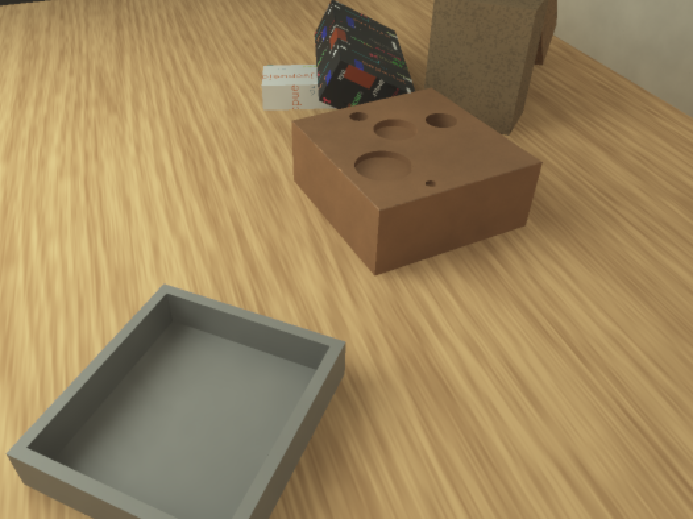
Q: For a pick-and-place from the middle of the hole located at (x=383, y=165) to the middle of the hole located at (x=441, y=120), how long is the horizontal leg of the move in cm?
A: 7
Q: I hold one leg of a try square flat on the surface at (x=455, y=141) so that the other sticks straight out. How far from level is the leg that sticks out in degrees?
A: 90
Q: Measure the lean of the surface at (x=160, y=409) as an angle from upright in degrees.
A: 90
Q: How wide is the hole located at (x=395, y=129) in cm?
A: 3
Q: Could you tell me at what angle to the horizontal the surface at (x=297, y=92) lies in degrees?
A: 90
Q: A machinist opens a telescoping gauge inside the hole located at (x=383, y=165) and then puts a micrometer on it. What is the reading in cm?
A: 4
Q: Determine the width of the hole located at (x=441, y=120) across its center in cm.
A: 2
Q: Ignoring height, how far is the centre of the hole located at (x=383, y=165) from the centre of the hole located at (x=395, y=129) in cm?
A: 5
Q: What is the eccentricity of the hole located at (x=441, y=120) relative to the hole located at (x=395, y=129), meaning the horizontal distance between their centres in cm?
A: 4
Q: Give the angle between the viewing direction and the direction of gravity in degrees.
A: 50
